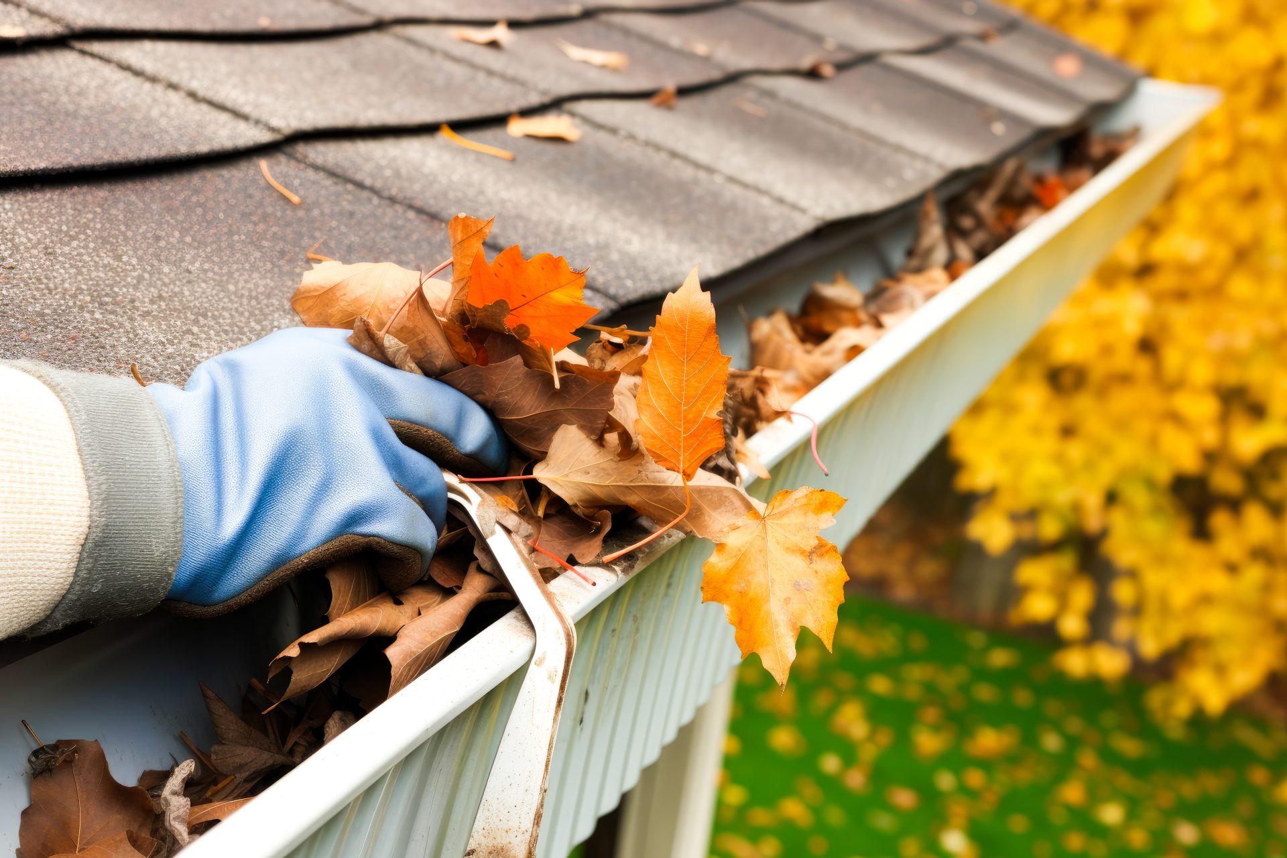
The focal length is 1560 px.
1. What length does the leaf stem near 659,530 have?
5.0 cm
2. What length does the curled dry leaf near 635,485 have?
10.4 cm
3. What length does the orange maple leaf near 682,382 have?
9.3 cm
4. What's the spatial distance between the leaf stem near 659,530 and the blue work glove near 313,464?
16.6 cm
